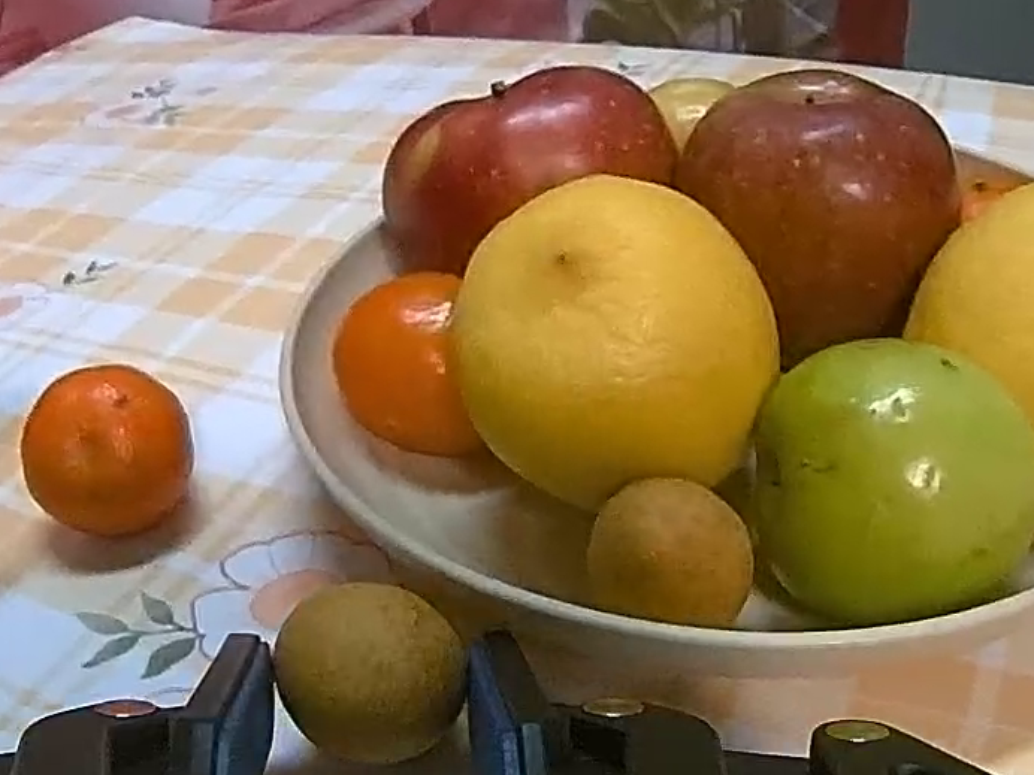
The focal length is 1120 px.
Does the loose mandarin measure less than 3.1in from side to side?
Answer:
yes
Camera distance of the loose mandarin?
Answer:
The range from the camera to the loose mandarin is 8.6in.
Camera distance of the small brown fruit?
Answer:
The range from the camera to the small brown fruit is 5.2in.
